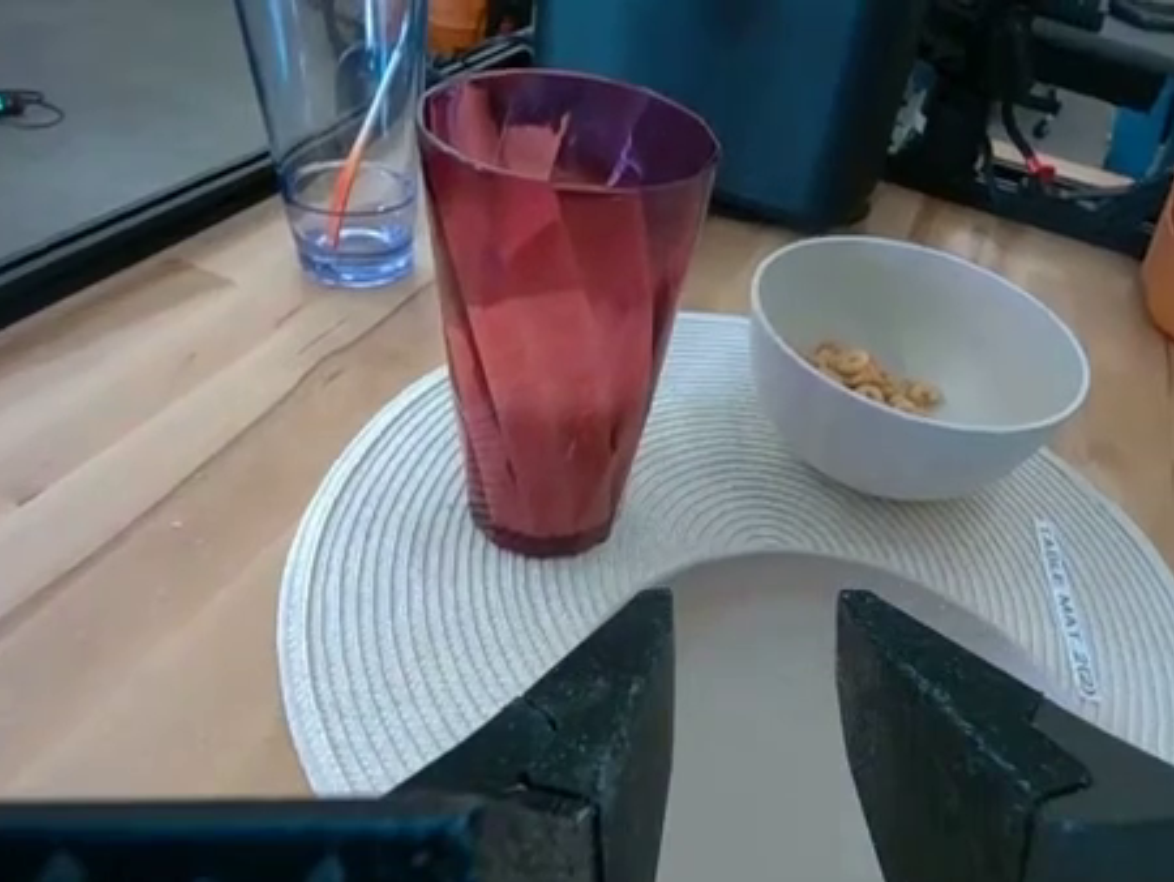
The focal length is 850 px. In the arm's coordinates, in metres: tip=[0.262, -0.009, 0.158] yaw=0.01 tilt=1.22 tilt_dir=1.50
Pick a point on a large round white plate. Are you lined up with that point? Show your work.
Large round white plate: at (1091, 640)
Spot straight below the gripper: below the image
Offset right in the image ≈ 0.190 m
Offset up in the image ≈ 0.146 m
Image right, in the arm's axes = (cos(yaw), sin(yaw)) = (cos(0.01), sin(0.01)) = (1.000, 0.010)
Image up, in the arm's axes = (-sin(yaw), cos(yaw)) = (-0.010, 1.000)
Move = offset right × image right + offset up × image up = 0.190 × (1.000, 0.010) + 0.146 × (-0.010, 1.000) = (0.189, 0.148) m
New position = tip + move = (0.262, -0.009) + (0.189, 0.148) = (0.451, 0.139) m
Length of the move = √(0.189² + 0.148²) = 0.240 m
Lined up (within 0.02 m)? 0.240 ≥ 0.02, so no
